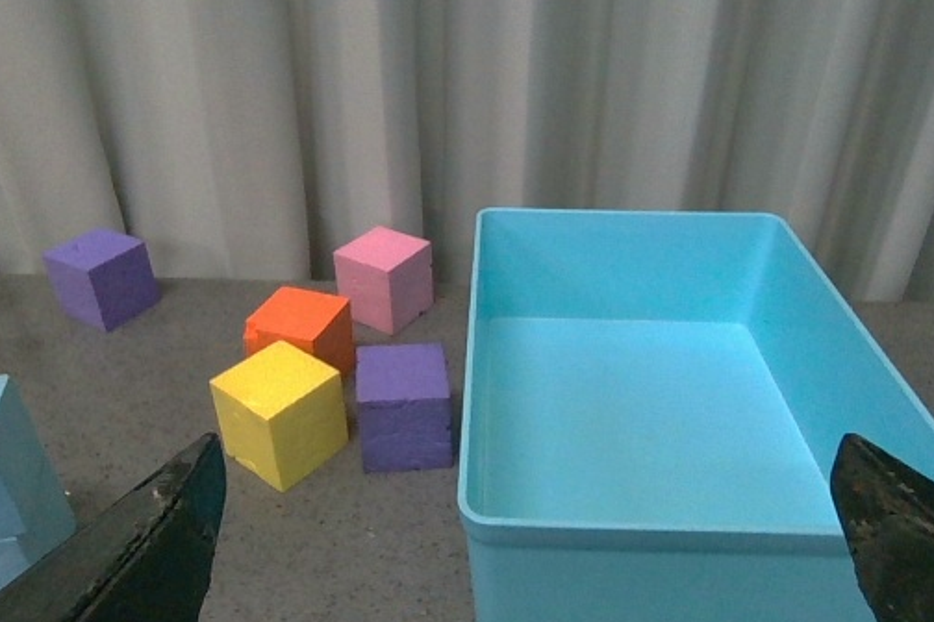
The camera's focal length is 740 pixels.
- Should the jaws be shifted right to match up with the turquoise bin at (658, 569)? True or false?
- True
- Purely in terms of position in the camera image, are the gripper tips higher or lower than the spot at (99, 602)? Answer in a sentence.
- In the camera image, the gripper tips appear higher than the spot at (99, 602).
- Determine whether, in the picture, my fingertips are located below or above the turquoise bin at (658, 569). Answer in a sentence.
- The fingertips appear above the turquoise bin at (658, 569) in the picture.
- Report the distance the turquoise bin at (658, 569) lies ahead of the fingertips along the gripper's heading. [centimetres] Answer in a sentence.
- Measured along the approach axis, the fingertips are short of the turquoise bin at (658, 569) by 15 centimetres.
